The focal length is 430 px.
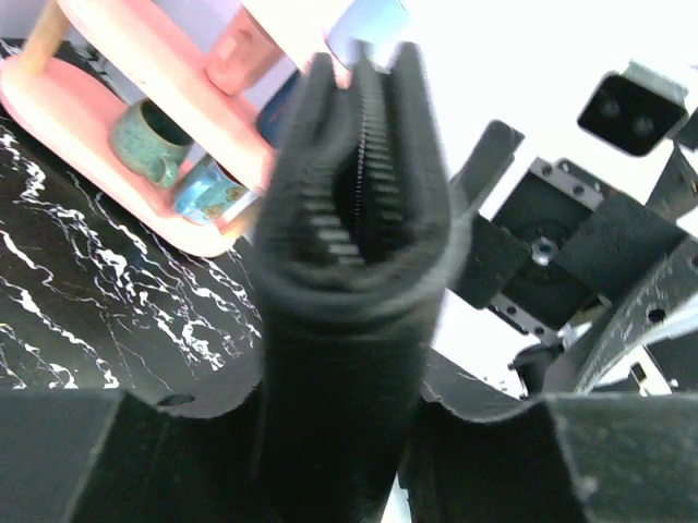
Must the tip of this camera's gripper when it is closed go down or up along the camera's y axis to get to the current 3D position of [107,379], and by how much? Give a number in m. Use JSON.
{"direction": "down", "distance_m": 0.114}

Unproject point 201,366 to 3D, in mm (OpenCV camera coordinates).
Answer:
(-212, 144, 601)

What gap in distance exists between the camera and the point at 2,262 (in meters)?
0.47

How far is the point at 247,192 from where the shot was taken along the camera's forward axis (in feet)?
2.26

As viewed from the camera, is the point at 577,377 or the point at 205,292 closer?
the point at 577,377

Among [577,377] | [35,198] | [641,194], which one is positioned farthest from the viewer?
[35,198]

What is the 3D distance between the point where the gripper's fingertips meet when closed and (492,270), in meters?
0.14

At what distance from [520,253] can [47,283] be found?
0.52 metres

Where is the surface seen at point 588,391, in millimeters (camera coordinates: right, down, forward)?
(106, 56, 188)

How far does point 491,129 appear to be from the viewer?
9.14 inches

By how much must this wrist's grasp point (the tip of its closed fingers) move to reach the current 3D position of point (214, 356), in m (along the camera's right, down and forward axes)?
(-0.200, 0.116, 0.480)

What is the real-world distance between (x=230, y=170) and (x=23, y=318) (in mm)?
293

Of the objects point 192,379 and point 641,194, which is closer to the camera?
point 641,194

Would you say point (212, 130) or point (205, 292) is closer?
point (212, 130)

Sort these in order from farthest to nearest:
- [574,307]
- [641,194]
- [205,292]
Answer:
[205,292] → [641,194] → [574,307]

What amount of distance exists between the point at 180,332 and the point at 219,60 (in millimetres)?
387

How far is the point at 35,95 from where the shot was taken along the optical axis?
578 millimetres

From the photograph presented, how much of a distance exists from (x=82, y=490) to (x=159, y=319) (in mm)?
613

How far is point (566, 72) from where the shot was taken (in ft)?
2.12

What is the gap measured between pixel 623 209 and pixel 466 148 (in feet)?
1.78

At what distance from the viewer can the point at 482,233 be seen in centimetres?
25.4

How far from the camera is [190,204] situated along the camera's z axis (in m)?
0.64

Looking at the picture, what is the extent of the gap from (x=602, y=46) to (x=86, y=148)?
30.17 inches

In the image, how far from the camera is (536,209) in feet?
0.82

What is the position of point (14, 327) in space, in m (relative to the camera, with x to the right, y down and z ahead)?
(-0.357, 0.066, 0.446)

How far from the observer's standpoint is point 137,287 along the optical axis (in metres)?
0.59

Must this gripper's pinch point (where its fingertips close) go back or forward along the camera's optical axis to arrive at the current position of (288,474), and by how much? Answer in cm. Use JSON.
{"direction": "back", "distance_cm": 7.8}
